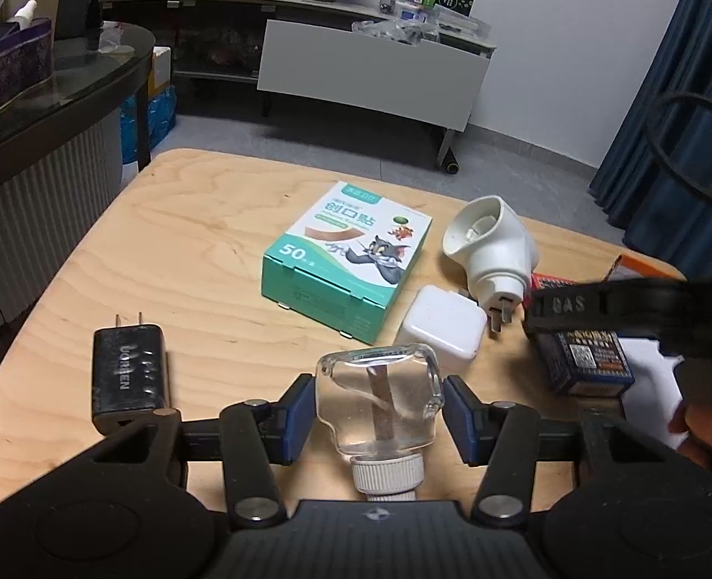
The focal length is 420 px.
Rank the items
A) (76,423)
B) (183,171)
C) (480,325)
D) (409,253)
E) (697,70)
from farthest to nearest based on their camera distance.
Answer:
(697,70) > (183,171) > (409,253) > (480,325) > (76,423)

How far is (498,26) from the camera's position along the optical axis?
1.251m

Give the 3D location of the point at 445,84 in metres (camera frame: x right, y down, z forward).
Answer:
(0.237, -0.560, 1.014)

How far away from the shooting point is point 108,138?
17.78 inches

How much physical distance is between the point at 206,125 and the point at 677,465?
4.608 ft

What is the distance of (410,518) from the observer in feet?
0.188

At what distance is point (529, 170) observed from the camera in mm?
1524

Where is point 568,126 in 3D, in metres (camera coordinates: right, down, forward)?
(0.891, -0.693, 1.494)

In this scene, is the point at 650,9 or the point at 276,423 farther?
the point at 650,9

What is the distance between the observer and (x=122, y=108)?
871 millimetres

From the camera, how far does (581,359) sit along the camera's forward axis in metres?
0.219

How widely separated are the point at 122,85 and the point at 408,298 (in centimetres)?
33.7

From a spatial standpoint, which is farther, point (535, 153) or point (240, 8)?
point (535, 153)

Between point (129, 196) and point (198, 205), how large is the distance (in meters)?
0.058

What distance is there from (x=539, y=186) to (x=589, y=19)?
730 millimetres

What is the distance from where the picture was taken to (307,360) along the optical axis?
0.678ft

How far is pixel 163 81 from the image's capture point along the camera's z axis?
1.026 meters
